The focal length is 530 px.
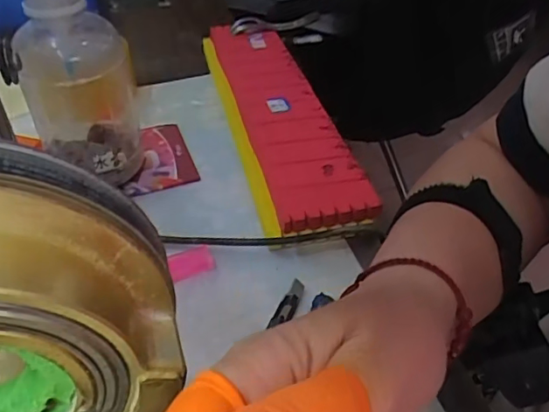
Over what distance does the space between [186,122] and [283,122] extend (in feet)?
0.35

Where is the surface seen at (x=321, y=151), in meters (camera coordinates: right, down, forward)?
(0.038, -0.044, 0.429)

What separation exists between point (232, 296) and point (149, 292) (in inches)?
7.79

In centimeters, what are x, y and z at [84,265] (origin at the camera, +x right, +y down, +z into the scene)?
(-5.2, 1.6, 14.5)

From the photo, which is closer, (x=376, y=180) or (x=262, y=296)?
(x=262, y=296)

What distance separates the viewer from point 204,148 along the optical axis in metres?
0.48

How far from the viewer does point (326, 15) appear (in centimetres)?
80.7

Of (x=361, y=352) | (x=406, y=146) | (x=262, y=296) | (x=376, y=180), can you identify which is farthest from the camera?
(x=376, y=180)

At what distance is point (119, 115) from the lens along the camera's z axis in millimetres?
445

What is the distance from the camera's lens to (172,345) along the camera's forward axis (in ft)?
0.55

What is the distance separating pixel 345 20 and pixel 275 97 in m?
0.33

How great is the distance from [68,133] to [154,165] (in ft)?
0.24

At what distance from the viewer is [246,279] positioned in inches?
14.40

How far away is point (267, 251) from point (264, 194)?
0.06 meters

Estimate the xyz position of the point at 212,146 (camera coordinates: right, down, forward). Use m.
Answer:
(-0.055, -0.053, 0.474)

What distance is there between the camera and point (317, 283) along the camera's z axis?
360mm

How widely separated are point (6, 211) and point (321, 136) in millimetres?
338

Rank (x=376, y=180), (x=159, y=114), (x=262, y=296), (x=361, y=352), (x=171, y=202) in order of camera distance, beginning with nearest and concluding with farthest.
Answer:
(x=361, y=352), (x=262, y=296), (x=171, y=202), (x=159, y=114), (x=376, y=180)

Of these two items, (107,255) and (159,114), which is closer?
(107,255)

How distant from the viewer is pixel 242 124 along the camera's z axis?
0.48 meters

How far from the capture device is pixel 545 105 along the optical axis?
275 millimetres

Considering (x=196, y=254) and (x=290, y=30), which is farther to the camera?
(x=290, y=30)

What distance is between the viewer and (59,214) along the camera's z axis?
5.32 inches
